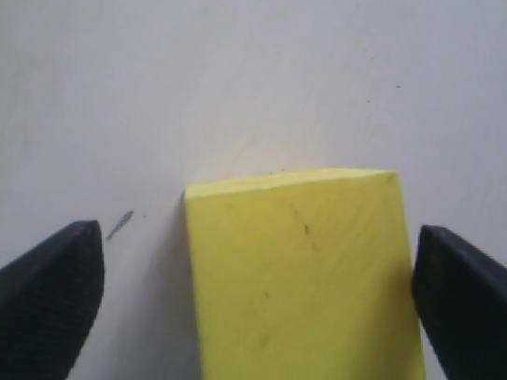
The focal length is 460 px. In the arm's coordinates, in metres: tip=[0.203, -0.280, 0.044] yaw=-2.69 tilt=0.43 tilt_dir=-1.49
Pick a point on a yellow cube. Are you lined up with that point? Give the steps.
Yellow cube: at (302, 258)
Going straight down, the gripper lands at: (266, 257)
Error right in the image ≈ 0.009 m
Error up in the image ≈ 0.000 m
Image right, in the arm's axes = (cos(yaw), sin(yaw)) = (cos(-2.69), sin(-2.69)) = (-0.900, -0.436)
Image up, in the arm's axes = (-sin(yaw), cos(yaw)) = (0.436, -0.900)
Move = error right × image right + error up × image up = 0.009 × (-0.900, -0.436) + 0.000 × (0.436, -0.900) = (-0.008, -0.004) m
Target = tip + move = (0.203, -0.280) + (-0.008, -0.004) = (0.195, -0.284) m
Distance to move = √((-0.008)² + (-0.004)²) = 0.009 m
Lined up (within 0.02 m)? 0.009 < 0.02, so yes
